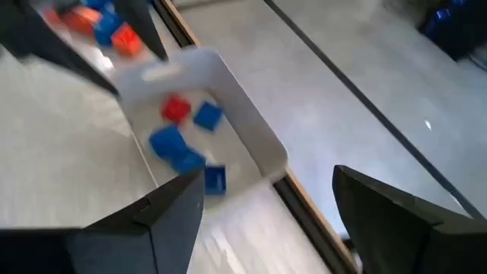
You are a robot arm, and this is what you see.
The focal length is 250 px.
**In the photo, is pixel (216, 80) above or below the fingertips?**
Pixel (216, 80) appears above the fingertips in the photo.

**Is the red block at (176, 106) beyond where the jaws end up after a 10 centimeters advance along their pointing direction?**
yes

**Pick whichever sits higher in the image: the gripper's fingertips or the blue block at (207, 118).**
The blue block at (207, 118) is higher in the image.

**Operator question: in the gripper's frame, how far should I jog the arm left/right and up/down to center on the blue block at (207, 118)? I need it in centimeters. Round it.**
It's 6 centimeters to the left and 4 centimeters down.

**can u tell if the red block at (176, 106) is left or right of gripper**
Going by the photo, left.

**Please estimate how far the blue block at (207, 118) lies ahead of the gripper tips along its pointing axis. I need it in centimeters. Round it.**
23 centimeters ahead.

